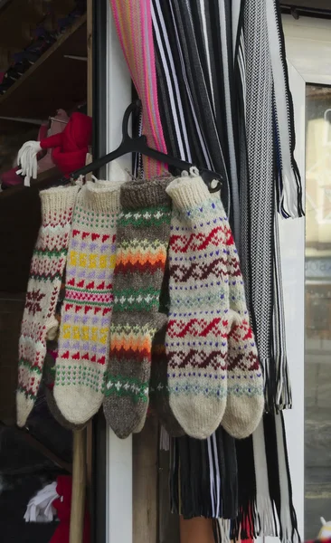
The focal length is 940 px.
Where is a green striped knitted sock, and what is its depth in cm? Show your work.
Location: (136, 300)
Edge pixels: (123, 436), (148, 181)
Apparent span = sqrt((148 - 123)**2 + (436 - 181)**2) = 256 px
Real span ~ 51.5 cm
Depth = focal length * real span / apparent span = 940 * 51.5 / 256 = 189.1 cm
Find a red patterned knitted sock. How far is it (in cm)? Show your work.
Location: (196, 308)
Edge pixels: (194, 177), (198, 438)
Apparent span = sqrt((198 - 194)**2 + (438 - 177)**2) = 261 px
Real span ~ 50.8 cm
Depth = focal length * real span / apparent span = 940 * 50.8 / 261 = 183.0 cm
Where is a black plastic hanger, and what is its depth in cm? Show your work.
Location: (144, 150)
Edge pixels: (62, 177), (220, 176)
Apparent span = sqrt((220 - 62)**2 + (177 - 176)**2) = 158 px
Real span ~ 34.0 cm
Depth = focal length * real span / apparent span = 940 * 34.0 / 158 = 202.3 cm
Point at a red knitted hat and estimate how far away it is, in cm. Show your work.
Location: (70, 143)
Edge pixels: (59, 168), (85, 115)
Apparent span = sqrt((85 - 59)**2 + (168 - 115)**2) = 59 px
Real span ~ 14.1 cm
Depth = focal length * real span / apparent span = 940 * 14.1 / 59 = 224.6 cm
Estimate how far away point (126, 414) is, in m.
1.864
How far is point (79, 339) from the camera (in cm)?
195.3
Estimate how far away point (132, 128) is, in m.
2.133
